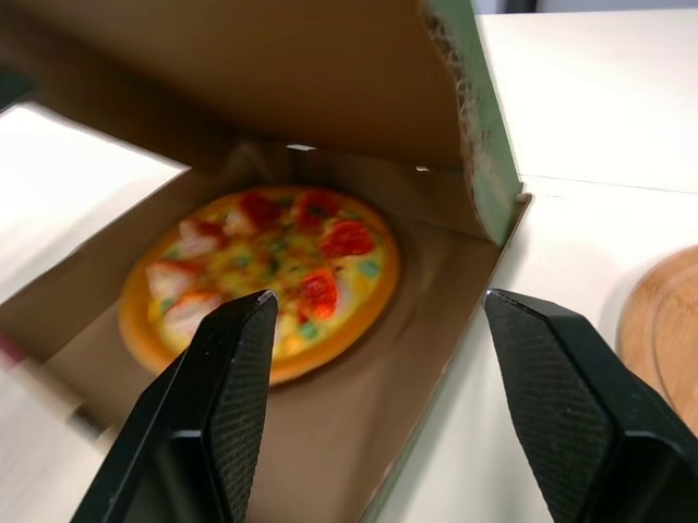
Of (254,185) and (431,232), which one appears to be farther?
(254,185)

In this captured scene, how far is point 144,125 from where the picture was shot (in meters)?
0.268

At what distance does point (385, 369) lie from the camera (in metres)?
0.220

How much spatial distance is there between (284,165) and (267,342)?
0.849 feet

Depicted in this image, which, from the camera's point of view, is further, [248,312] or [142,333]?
[142,333]

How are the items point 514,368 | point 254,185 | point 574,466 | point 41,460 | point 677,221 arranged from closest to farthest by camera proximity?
point 574,466 < point 514,368 < point 41,460 < point 677,221 < point 254,185

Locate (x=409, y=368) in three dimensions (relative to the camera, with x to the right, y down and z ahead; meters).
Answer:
(0.029, 0.055, 0.218)

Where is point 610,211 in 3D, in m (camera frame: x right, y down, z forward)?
(0.170, -0.033, 0.279)

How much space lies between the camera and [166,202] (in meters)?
0.301

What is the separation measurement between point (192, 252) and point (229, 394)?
22.9 cm

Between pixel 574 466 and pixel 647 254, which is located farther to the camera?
pixel 647 254

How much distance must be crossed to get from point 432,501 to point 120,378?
180 mm

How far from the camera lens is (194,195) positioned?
0.317 metres

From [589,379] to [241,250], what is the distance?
0.238 meters

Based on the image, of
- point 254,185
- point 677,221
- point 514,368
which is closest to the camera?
point 514,368

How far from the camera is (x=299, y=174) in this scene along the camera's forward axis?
33.1 centimetres

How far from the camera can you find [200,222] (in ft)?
0.966

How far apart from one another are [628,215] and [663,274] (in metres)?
0.059

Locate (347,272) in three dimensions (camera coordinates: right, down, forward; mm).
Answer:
(-2, 6, 242)

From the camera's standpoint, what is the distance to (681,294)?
21.8cm

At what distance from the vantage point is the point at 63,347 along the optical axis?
10.39 inches

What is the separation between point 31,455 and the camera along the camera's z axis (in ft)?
0.718

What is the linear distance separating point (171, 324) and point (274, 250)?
0.244ft
